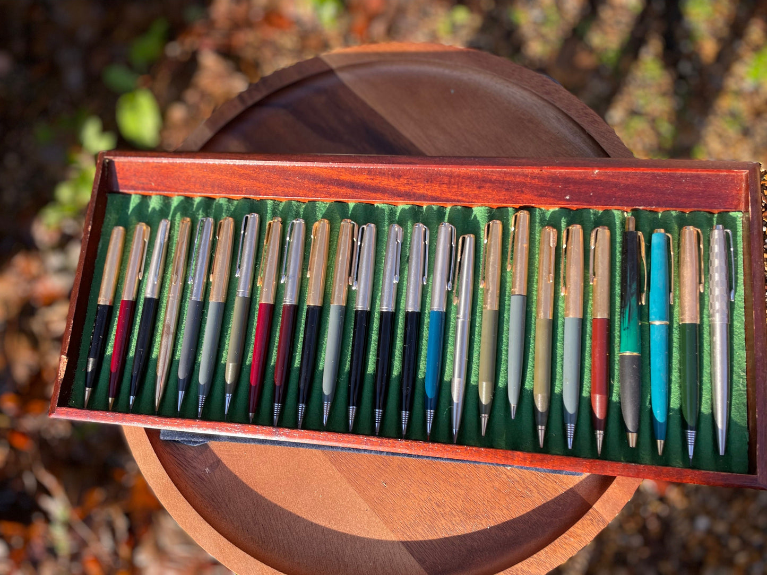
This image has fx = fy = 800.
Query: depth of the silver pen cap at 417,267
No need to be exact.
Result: About 46 centimetres from the camera.
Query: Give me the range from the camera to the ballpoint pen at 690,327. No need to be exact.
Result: 44 centimetres or so.
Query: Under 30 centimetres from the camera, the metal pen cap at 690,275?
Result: No.
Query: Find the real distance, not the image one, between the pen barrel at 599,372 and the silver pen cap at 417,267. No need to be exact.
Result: It's about 12 centimetres.
